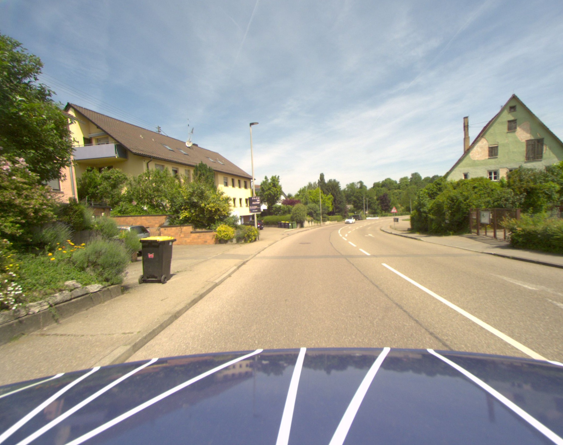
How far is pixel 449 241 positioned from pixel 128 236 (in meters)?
16.7

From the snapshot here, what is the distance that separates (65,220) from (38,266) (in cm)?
238

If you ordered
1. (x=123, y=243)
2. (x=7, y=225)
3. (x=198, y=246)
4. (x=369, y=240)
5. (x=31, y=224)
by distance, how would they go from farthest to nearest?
1. (x=369, y=240)
2. (x=198, y=246)
3. (x=123, y=243)
4. (x=31, y=224)
5. (x=7, y=225)

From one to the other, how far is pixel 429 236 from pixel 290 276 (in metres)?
15.8

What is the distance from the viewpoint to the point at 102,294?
4835 mm

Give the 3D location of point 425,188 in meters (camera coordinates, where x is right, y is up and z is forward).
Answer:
(15.72, 3.74, 25.53)

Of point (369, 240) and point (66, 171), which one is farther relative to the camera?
point (369, 240)

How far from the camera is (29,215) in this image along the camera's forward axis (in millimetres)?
4799

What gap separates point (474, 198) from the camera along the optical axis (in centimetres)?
1525

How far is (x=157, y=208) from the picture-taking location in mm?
19524

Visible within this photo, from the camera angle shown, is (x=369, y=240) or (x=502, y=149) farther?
(x=502, y=149)

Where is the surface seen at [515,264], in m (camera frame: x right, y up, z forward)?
(7.85, -1.41, 7.56)

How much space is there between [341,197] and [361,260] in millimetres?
58681

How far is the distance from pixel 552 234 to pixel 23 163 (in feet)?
50.0

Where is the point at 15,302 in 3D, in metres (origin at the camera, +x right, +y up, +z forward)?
(-3.49, -1.06, 3.62)

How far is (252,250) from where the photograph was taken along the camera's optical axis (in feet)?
44.4

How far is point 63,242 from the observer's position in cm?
533

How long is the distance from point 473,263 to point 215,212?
47.3 ft

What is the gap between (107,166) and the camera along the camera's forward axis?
79.1 feet

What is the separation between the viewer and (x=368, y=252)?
1192 centimetres

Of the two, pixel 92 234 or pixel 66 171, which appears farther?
pixel 92 234

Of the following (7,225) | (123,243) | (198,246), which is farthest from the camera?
(198,246)

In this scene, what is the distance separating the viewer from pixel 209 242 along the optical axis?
16728 mm
